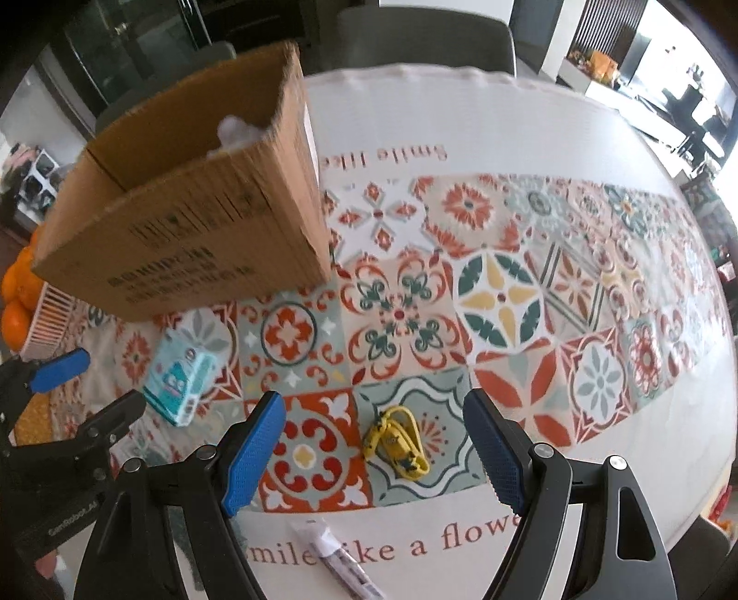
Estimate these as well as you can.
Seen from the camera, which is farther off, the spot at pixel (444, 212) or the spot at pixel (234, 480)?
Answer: The spot at pixel (444, 212).
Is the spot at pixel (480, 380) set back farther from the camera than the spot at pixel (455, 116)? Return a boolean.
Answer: False
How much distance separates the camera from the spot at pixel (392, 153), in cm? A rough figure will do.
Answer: Roughly 28 cm.
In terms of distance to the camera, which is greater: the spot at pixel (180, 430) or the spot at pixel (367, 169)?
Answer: The spot at pixel (367, 169).
